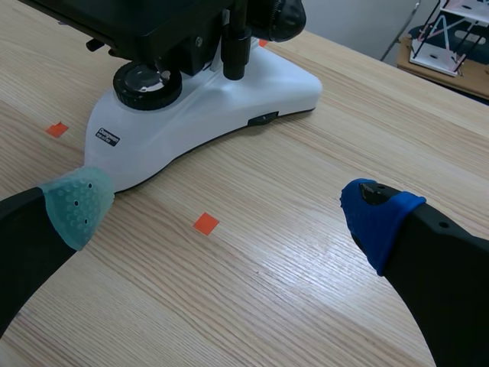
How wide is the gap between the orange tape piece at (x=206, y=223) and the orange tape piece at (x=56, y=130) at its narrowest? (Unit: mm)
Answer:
~195 mm
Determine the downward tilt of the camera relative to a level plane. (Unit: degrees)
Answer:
~57 deg
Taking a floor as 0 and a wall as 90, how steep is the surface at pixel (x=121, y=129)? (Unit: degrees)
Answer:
~29 deg
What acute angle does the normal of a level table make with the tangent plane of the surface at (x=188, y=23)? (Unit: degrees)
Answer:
~0 deg
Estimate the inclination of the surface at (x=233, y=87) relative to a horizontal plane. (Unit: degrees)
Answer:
~24 deg
